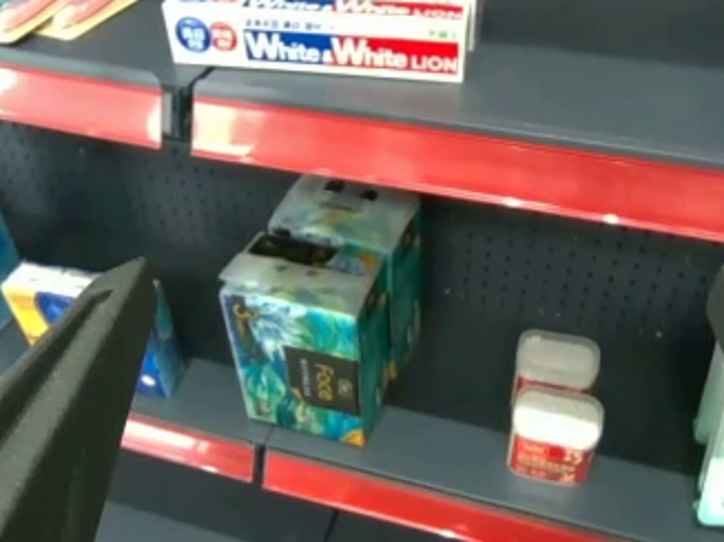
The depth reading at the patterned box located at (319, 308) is 620 mm.
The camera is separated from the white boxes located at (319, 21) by 489 mm.
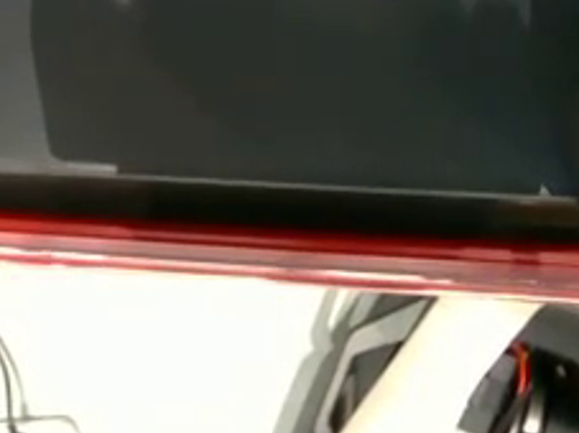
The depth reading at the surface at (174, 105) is 173 mm.
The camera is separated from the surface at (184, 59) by 171 mm.
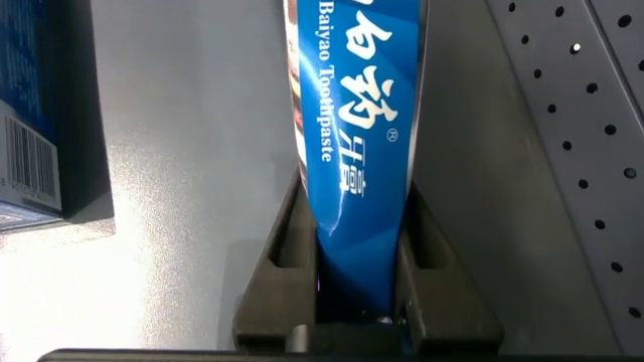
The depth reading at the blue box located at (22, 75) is 120 mm.
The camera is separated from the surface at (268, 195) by 146 mm.
